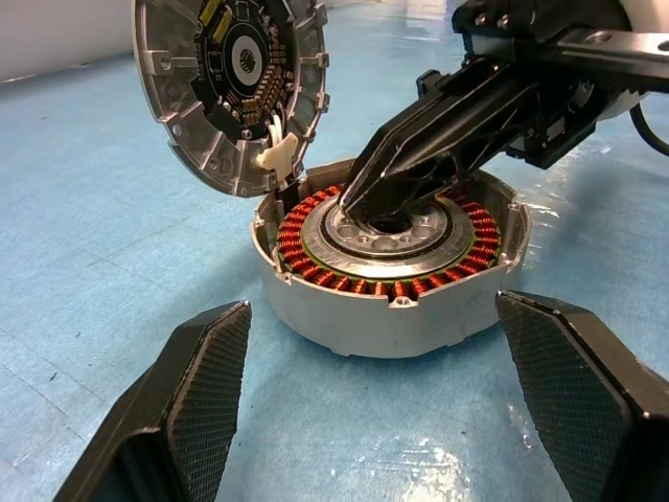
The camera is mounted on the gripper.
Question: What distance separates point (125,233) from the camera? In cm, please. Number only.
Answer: 18.7

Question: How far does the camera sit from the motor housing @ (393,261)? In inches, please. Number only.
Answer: 4.9

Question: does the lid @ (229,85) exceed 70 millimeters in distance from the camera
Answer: yes

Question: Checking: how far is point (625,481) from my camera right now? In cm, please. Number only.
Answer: 6.3

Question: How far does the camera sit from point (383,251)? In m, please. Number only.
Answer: 0.126

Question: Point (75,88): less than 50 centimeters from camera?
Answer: yes

